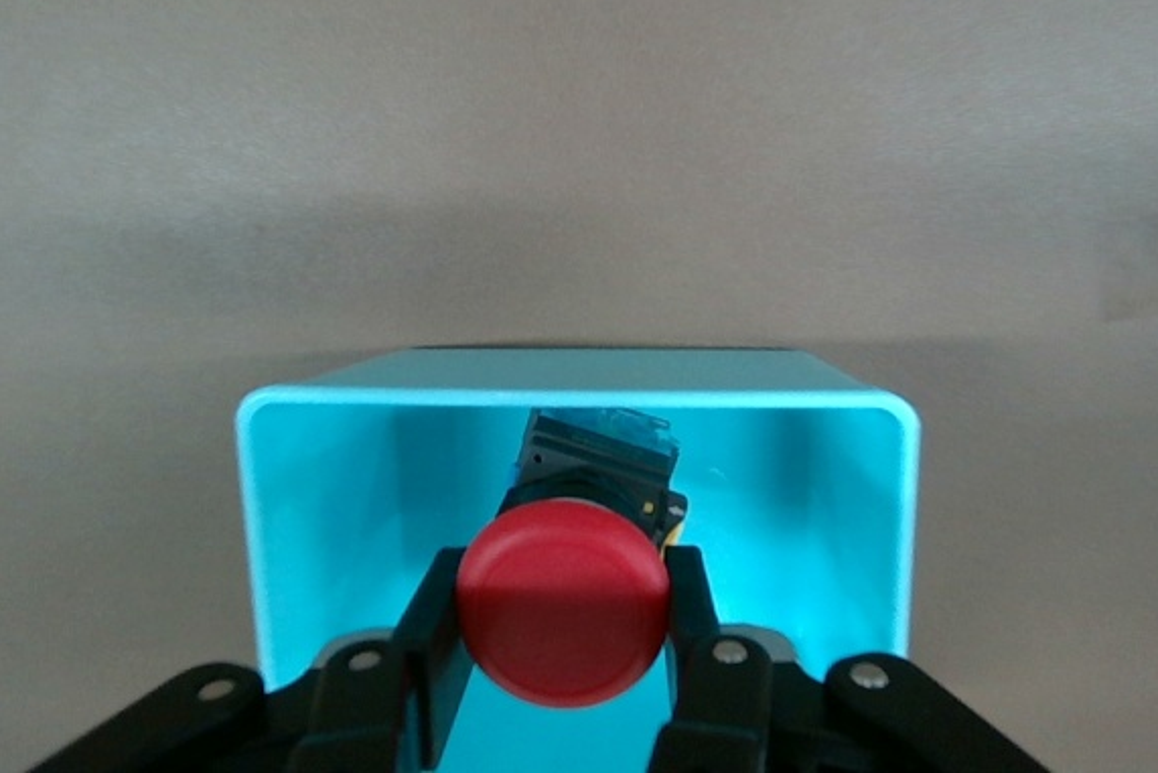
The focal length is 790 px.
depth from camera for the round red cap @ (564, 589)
~13.5 cm
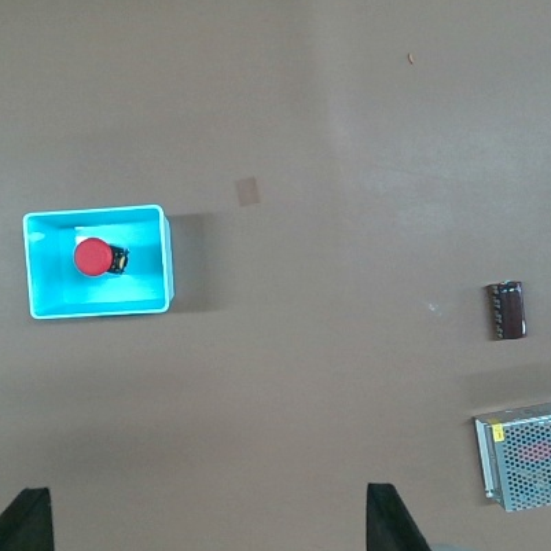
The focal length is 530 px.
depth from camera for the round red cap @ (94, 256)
~52.9 cm
